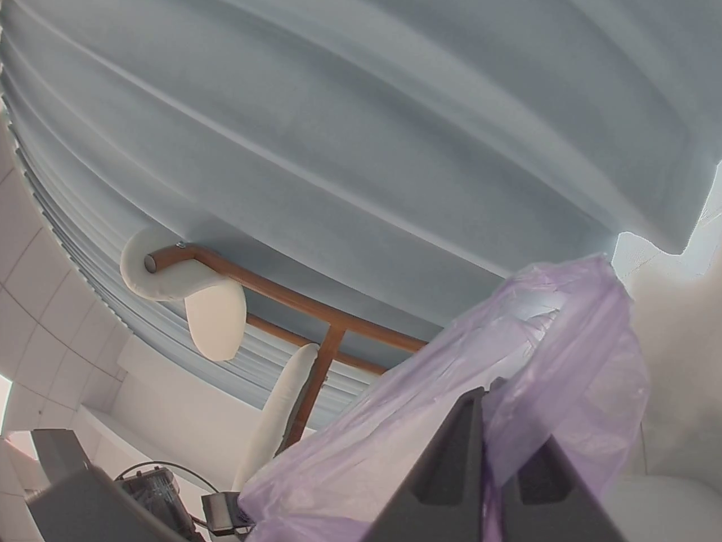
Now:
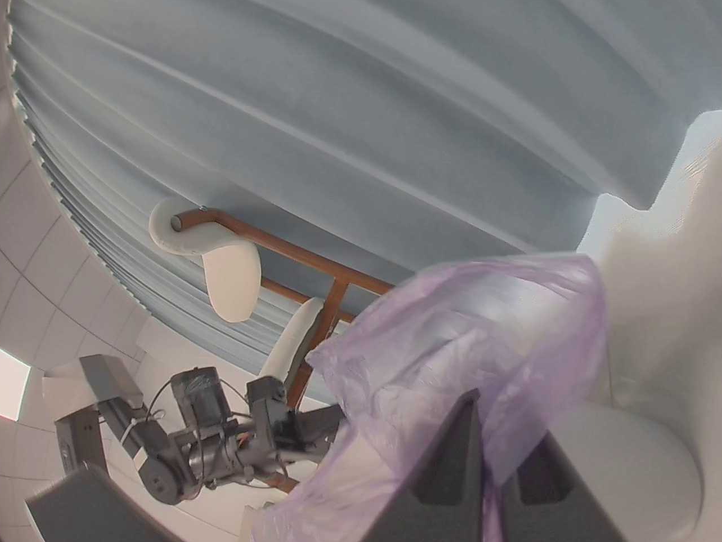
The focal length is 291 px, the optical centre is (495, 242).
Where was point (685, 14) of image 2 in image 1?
out of view
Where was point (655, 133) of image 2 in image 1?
[685, 170]
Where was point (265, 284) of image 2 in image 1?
[255, 324]
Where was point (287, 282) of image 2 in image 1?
[280, 322]
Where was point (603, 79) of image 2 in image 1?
[637, 113]
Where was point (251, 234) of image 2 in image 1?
[234, 274]
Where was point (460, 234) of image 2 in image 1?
[468, 274]
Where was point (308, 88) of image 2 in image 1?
[299, 113]
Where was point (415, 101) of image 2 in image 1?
[423, 130]
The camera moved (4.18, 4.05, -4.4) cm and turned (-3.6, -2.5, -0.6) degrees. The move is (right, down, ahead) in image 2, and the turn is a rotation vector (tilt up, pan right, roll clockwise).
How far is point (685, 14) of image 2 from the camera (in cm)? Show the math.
In image 1: out of view, so can't triangulate
Depth by eye: about 24.2 cm
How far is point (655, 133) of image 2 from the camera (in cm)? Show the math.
In image 1: (685, 170)
Lens distortion: too large to triangulate
Depth by eye: about 36.6 cm
